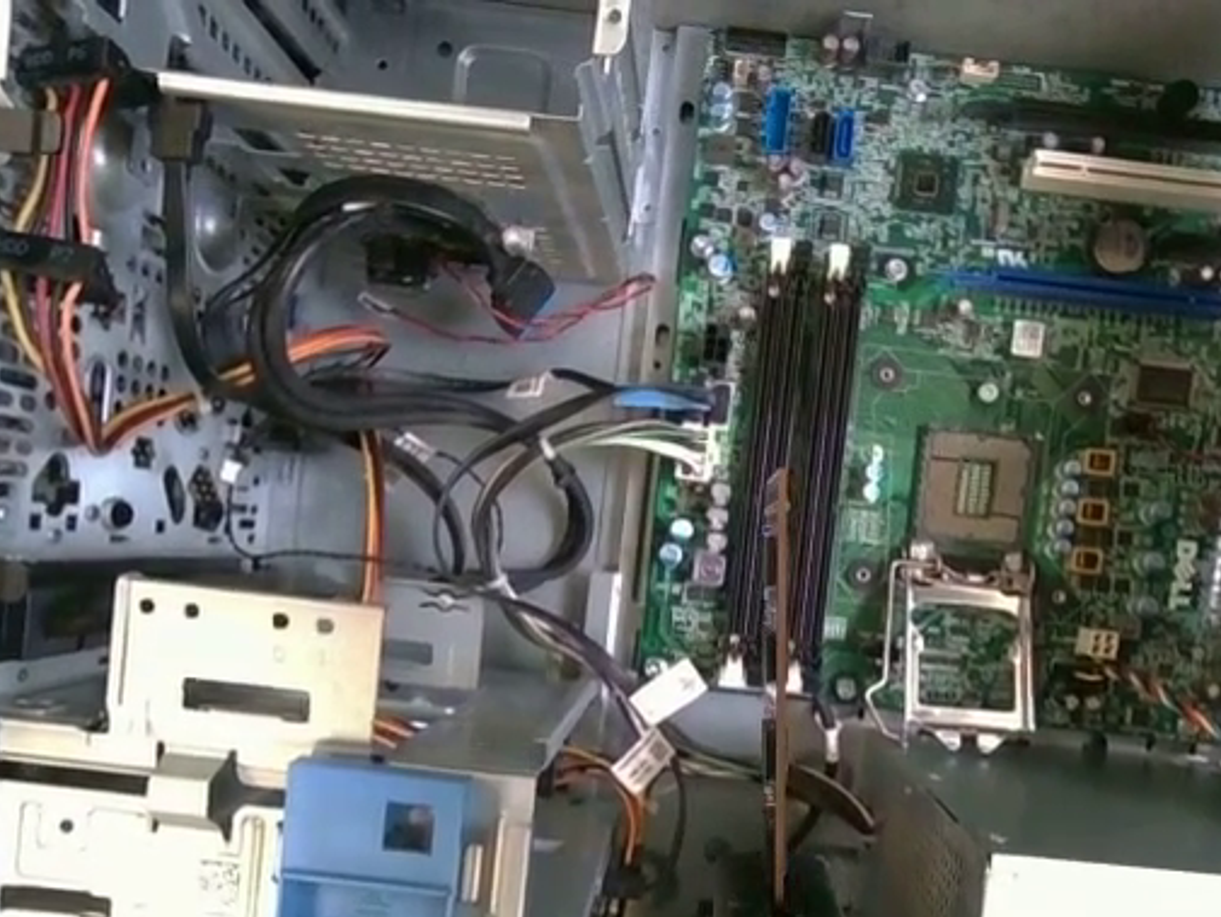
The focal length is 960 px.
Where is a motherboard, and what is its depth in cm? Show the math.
Pixel: (992, 296)
Opposite edges: (953, 737), (1026, 68)
Apparent size = √((1026 - 953)² + (737 - 68)²) = 673 px
True size ≈ 24.7 cm
Distance = focal length · true size / apparent size = 960 · 24.7 / 673 = 35.2 cm
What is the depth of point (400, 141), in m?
0.240
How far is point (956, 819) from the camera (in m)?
0.250
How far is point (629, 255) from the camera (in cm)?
35.0
